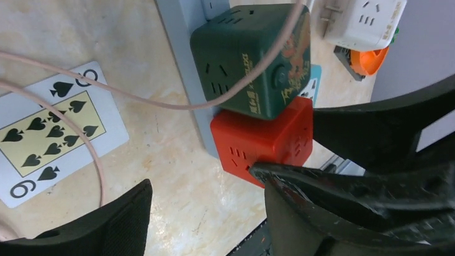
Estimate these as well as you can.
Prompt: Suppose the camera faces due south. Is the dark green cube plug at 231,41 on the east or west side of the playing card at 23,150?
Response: West.

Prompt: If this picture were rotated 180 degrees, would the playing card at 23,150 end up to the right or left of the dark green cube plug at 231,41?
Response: Right.

